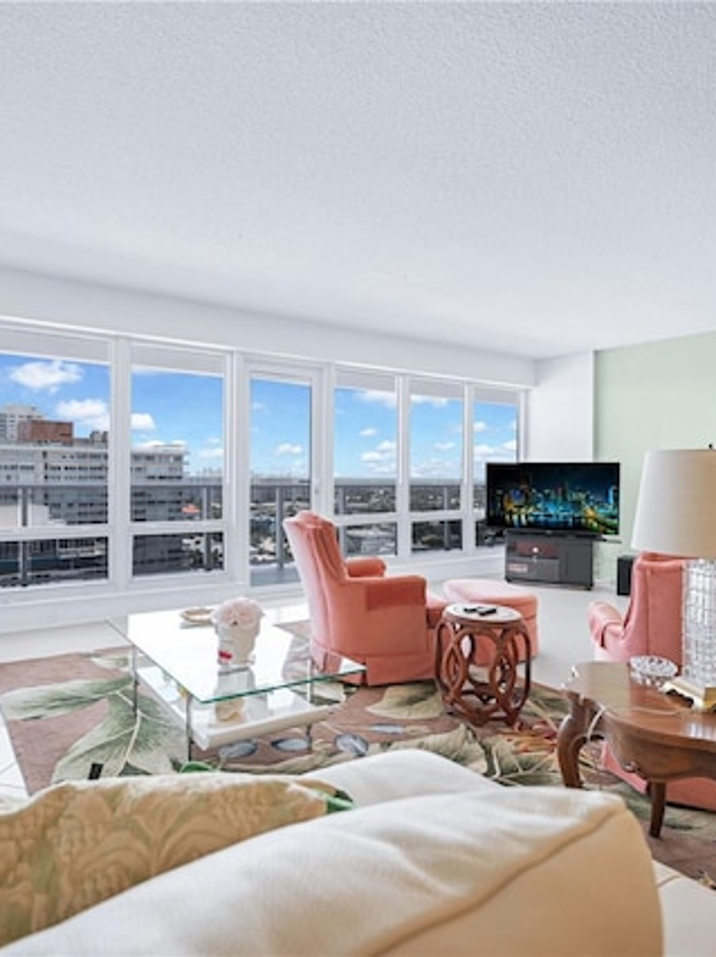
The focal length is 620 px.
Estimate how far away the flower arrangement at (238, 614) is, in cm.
260.5
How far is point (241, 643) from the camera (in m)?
2.623
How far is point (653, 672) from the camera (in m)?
1.854
